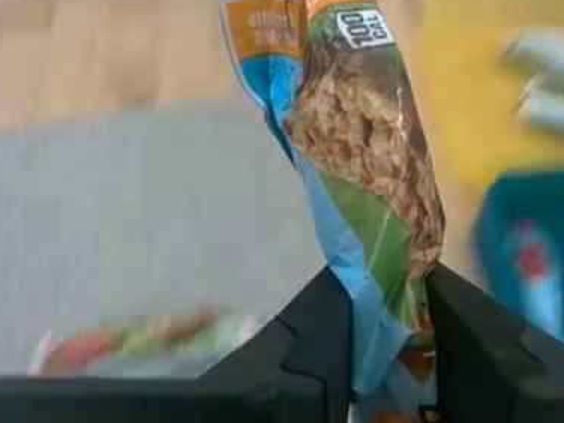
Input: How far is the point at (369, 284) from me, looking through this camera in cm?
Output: 8.5cm.
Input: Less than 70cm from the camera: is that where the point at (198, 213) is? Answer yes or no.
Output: Yes.
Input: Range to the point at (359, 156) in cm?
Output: 8.7cm.
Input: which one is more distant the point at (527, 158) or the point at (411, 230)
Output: The point at (527, 158).
